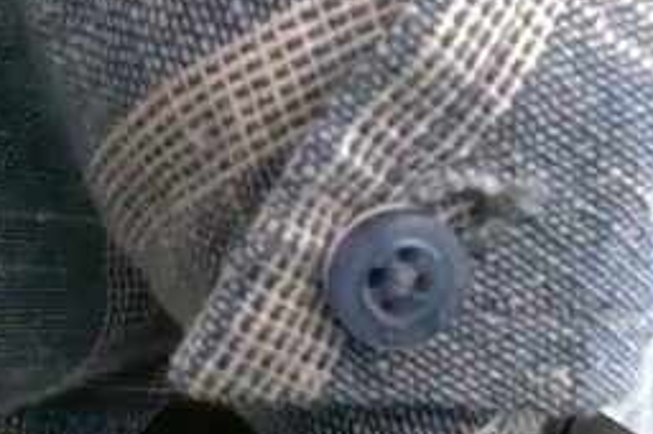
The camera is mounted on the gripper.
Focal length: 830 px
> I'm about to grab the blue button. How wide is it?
11 millimeters
